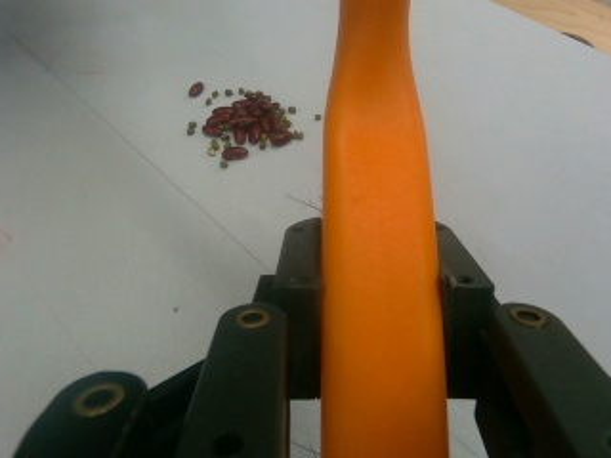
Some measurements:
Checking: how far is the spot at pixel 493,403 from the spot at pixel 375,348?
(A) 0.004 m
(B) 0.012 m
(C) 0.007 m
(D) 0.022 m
(D)
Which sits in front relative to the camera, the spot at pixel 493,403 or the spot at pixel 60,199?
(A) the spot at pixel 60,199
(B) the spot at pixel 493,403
(B)
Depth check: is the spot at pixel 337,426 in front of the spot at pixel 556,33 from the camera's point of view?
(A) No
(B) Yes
(B)
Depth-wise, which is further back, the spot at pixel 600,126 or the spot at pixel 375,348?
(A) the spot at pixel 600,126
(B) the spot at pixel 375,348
(A)
